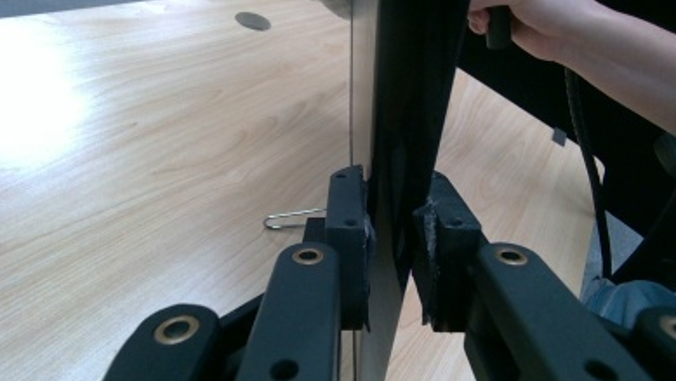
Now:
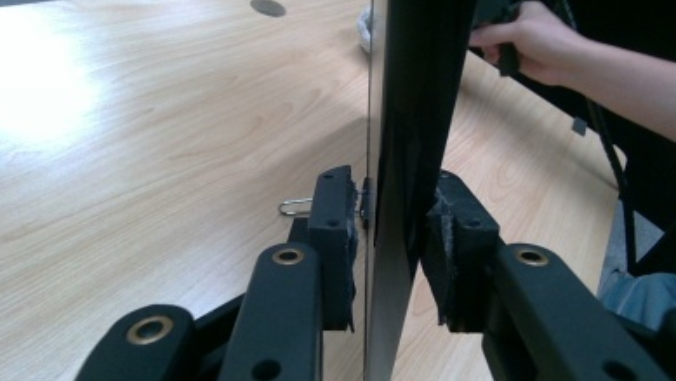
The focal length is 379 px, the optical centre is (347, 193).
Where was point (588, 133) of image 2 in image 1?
[567, 143]
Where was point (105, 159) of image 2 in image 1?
[87, 174]
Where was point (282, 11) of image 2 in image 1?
[267, 25]
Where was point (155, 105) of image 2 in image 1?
[139, 119]
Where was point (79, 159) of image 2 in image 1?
[60, 175]
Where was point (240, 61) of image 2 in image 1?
[225, 75]
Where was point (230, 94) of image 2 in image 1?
[215, 108]
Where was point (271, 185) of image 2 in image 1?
[256, 199]
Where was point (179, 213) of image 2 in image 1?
[163, 228]
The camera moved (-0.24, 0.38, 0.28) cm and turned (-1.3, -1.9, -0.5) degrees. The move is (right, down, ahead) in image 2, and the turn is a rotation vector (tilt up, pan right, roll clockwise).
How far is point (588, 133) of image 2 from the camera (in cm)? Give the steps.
In image 1: (567, 143)
Lens distortion: small
Without the rotation = (567, 143) rotated by (1.3, 1.9, 0.5) degrees = (585, 135)
Disparity in x = 585 − 588 = -3 px, too small to triangulate
Depth ≈ 56.7 cm
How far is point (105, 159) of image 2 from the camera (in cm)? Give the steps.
In image 1: (87, 174)
Lens distortion: small
Without the rotation = (87, 174) rotated by (1.3, 1.9, 0.5) degrees = (105, 164)
Disparity in y = 164 − 159 = 5 px, too small to triangulate
Depth ≈ 28.7 cm
